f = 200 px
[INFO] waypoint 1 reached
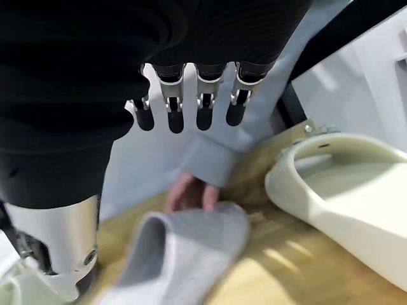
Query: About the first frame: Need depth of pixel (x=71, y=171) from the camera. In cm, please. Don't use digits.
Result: Seven centimetres
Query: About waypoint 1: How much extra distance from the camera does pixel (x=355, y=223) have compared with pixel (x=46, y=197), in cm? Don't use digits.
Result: Seven centimetres
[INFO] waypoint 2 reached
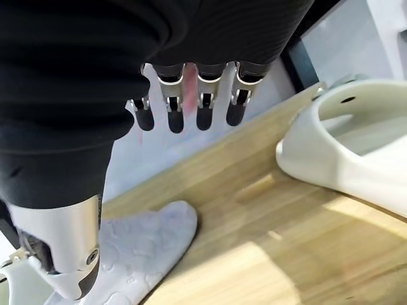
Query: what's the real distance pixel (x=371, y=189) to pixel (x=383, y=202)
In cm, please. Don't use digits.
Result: One centimetre
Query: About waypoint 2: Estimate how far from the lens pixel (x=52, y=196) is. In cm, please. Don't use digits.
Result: Seven centimetres
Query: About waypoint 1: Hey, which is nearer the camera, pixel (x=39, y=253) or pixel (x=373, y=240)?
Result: Pixel (x=39, y=253)
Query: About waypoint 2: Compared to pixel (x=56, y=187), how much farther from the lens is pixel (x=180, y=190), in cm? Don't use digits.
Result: Twenty-five centimetres
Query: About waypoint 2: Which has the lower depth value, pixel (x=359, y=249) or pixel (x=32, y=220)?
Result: Pixel (x=32, y=220)
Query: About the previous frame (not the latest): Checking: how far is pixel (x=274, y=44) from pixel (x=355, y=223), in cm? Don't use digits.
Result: Thirteen centimetres
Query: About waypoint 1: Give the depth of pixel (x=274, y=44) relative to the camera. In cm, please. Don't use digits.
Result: Eight centimetres
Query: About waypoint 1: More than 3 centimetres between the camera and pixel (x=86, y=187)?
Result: Yes
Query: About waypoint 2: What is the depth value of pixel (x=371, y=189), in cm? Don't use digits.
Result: Thirteen centimetres
